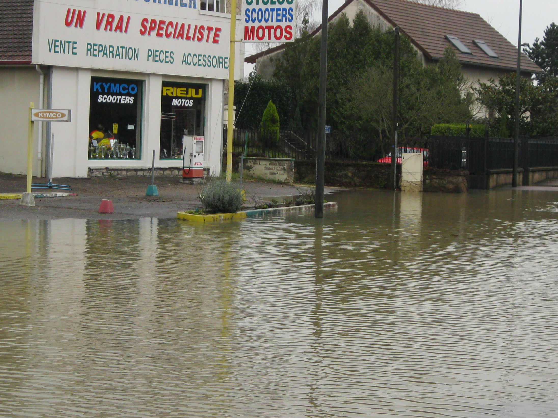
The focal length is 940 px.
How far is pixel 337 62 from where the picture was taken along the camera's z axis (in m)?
44.4

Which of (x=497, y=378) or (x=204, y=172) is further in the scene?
(x=204, y=172)

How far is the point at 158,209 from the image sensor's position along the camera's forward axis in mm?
21415

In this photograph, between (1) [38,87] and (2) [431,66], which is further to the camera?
(2) [431,66]

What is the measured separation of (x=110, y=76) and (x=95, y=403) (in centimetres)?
2279

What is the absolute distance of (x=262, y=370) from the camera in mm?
7598

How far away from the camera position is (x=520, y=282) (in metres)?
12.7

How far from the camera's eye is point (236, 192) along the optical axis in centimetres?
2045

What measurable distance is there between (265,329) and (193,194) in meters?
16.5

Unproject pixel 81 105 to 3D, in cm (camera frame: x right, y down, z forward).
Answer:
(-575, -302, 2744)

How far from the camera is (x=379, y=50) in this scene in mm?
43467

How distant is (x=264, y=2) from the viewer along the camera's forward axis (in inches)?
901

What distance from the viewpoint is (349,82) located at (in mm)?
41813

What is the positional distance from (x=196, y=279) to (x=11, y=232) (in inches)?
224

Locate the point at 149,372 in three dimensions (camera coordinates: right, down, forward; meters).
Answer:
(-1.02, 1.28, 7.47)

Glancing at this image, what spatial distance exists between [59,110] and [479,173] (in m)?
20.3

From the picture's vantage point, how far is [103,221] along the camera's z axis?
61.8 feet

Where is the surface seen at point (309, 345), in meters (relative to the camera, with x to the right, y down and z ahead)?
(0.28, 1.23, 8.58)

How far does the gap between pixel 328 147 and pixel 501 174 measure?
760cm

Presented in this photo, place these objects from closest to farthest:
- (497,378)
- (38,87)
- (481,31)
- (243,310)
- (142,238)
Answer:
(497,378) < (243,310) < (142,238) < (38,87) < (481,31)

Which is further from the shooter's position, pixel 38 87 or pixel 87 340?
pixel 38 87

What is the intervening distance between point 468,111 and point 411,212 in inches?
693

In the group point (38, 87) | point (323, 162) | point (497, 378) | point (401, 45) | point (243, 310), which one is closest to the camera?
point (497, 378)
